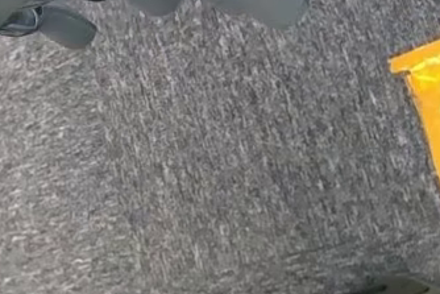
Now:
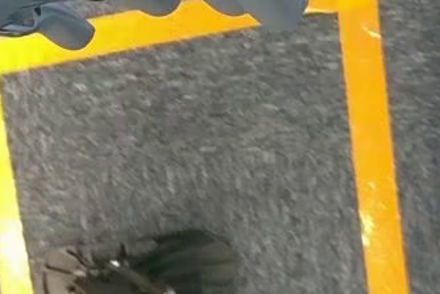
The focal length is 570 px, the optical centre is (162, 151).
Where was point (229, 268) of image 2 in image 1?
out of view
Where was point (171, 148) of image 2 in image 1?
[353, 189]
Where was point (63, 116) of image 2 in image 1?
[230, 178]
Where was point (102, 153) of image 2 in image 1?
[277, 209]
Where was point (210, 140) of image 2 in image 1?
[396, 172]
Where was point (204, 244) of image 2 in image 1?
out of view
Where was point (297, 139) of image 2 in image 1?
out of view
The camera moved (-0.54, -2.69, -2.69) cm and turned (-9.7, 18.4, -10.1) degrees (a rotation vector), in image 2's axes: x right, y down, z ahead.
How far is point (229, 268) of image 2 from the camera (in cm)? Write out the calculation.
Same point in image 1: out of view, so can't triangulate
Estimated depth ≈ 42.3 cm
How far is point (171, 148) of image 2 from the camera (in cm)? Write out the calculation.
Same point in image 1: (353, 189)
Lens distortion: small
Corrected for the turn = (353, 189) rotated by (9.7, -18.4, 10.1) degrees = (163, 108)
Shift in y = 108 - 148 = -40 px
Pixels from centre = 108 - 151 = -43 px
Depth = (focal length * move down - pixels from centre * move ahead) / shift = (570 * (-2.69) - (-43) * (-2.69)) / (-40) = (-1533.3 - 115.67) / (-40) = -1648.97 / (-40) = 41.2 cm
